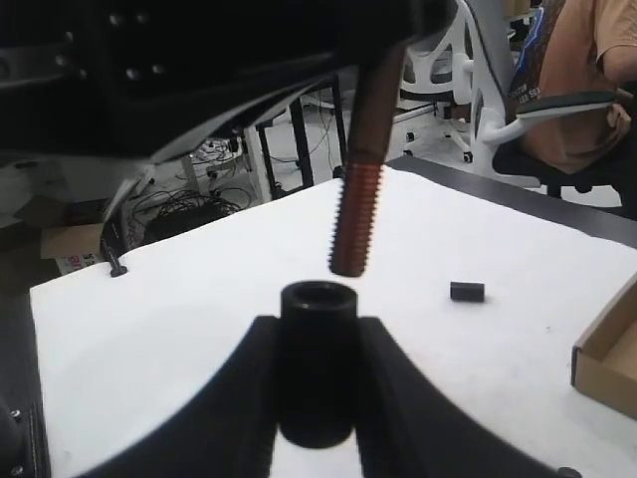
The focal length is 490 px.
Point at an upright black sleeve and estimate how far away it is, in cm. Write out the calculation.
Position in the image: (316, 382)
Edges: (318, 281), (318, 448)
Size in the image = 448 - 281 = 167 px
Real size ≈ 3.6 cm
Depth = focal length × real size / size in the image = 490 × 3.6 / 167 = 10.6 cm
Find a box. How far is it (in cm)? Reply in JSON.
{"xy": [606, 350], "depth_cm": 41.1}
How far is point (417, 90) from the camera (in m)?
2.905
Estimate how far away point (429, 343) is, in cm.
46.2
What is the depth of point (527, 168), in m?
1.661
